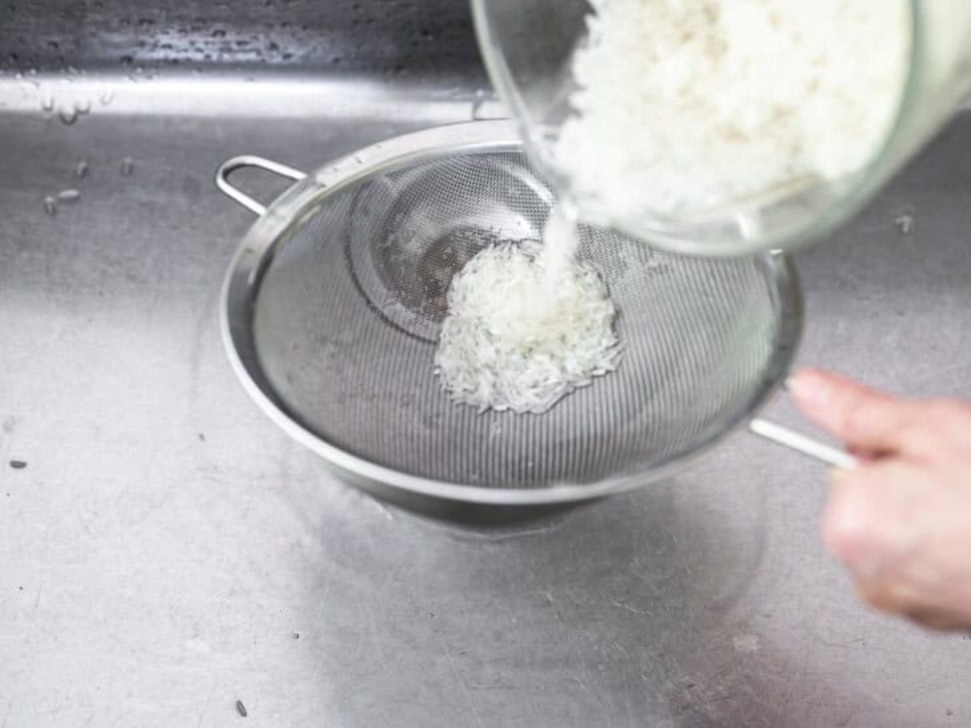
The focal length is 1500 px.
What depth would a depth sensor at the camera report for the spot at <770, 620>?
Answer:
Approximately 48.5 cm.
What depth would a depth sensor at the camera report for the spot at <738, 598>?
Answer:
Approximately 49.1 cm.
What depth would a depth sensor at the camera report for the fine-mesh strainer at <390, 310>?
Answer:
Approximately 53.7 cm.
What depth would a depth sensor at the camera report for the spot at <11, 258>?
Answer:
Approximately 59.9 cm.
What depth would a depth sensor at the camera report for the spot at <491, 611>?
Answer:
Approximately 48.7 cm.
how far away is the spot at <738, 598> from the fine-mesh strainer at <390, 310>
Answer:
Approximately 15.8 cm.
